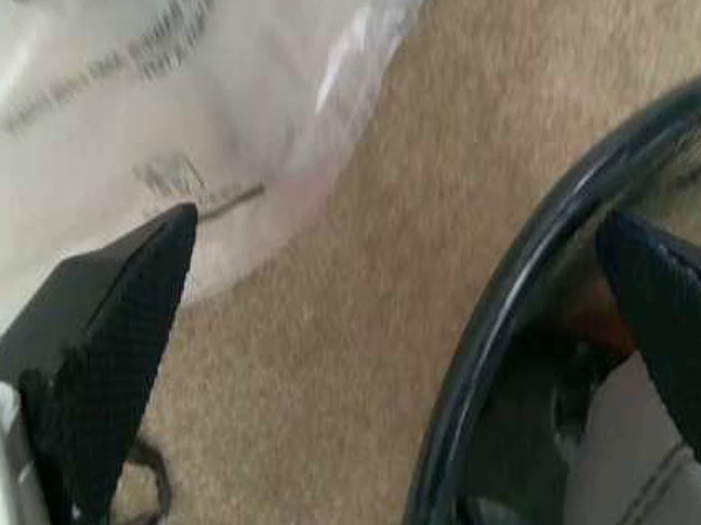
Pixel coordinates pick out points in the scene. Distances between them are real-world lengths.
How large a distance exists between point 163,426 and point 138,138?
0.897ft

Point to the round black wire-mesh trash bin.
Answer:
(521, 323)

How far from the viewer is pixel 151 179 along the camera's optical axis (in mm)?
154

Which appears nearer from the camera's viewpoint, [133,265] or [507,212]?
[133,265]

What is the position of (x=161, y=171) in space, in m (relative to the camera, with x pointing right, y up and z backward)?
(-0.054, 0.020, -0.153)

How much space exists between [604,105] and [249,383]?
0.30m

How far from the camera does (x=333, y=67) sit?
17.5 centimetres

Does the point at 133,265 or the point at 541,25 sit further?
the point at 541,25

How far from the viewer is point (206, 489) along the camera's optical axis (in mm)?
372

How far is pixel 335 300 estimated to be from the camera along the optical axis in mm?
391

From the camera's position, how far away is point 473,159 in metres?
0.40

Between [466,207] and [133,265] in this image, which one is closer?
[133,265]

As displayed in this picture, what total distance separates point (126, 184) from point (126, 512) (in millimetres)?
278

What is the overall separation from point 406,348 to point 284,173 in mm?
221

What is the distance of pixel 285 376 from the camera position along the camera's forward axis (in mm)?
384

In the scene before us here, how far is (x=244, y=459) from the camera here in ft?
1.23

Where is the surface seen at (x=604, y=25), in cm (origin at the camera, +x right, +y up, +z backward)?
(19.6, 13.7, -40.3)

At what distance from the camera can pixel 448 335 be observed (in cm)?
38.1
